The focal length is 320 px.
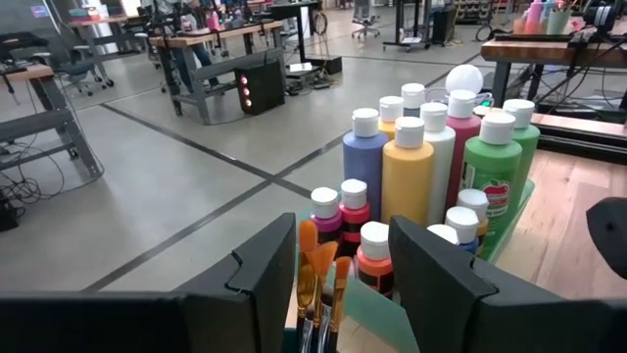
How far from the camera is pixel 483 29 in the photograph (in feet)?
18.75

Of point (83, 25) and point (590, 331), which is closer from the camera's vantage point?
point (590, 331)

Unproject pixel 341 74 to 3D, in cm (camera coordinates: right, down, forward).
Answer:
(38.5, -155.8, 470.3)

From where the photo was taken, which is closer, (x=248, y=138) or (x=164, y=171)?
(x=164, y=171)

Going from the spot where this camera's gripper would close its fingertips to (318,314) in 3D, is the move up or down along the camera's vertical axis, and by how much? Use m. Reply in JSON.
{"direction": "down", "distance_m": 0.056}

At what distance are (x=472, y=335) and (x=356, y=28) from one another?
696.7 cm

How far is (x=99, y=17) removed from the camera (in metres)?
5.00

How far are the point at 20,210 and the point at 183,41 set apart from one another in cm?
186.9

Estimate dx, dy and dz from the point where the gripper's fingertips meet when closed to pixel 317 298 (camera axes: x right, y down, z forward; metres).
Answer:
(-0.009, 0.048, 0.068)

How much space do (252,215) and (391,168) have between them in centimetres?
170.9

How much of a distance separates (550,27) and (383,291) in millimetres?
1655

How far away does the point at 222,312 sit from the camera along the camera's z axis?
0.151ft

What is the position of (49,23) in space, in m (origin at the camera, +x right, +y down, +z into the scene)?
(-3.920, -2.299, 4.630)

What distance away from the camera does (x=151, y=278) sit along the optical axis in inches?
60.85

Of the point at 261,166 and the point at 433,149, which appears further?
the point at 261,166

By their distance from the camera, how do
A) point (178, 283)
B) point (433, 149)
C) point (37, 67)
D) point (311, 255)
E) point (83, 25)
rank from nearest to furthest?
point (311, 255), point (433, 149), point (178, 283), point (37, 67), point (83, 25)

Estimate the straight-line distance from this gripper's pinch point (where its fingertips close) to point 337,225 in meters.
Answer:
0.22

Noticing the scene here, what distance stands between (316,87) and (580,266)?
4119mm

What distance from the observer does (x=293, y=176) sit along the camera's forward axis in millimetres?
2313

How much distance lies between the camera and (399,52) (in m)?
5.34

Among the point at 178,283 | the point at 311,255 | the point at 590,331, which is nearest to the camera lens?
the point at 590,331

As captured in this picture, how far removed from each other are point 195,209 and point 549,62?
2004mm

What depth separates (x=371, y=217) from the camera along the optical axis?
36.1 cm

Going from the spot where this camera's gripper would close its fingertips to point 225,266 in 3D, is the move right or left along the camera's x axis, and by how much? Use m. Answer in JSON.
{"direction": "left", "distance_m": 0.030}

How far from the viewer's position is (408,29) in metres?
5.56

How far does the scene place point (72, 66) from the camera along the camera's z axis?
473.8cm

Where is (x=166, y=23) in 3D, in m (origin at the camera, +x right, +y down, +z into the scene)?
(-1.510, -1.577, 3.179)
